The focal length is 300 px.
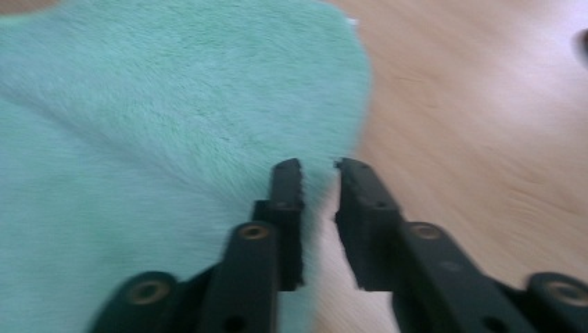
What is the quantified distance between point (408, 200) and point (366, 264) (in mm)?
99

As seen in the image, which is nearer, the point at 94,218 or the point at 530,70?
the point at 94,218

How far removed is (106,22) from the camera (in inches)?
7.57

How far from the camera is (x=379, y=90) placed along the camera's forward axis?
0.193m

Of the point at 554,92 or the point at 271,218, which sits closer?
the point at 271,218

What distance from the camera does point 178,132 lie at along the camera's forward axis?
0.165m

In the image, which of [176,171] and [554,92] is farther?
[554,92]

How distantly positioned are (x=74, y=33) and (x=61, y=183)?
102 millimetres

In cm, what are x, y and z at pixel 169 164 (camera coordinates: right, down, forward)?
(-6.5, -0.2, 16.0)

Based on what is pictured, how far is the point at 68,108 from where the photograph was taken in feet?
0.552

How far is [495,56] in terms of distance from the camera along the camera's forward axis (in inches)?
8.29

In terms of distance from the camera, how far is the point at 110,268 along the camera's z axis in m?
0.129

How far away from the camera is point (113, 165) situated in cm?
16.0

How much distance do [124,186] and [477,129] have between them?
20.8cm

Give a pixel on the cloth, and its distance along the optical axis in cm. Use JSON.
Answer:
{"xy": [139, 139], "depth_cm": 16.2}

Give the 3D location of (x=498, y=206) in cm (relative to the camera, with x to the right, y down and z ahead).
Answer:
(11.7, 2.2, 17.0)

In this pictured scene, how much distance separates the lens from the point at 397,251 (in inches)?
2.89

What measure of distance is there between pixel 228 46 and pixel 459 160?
15.8 centimetres
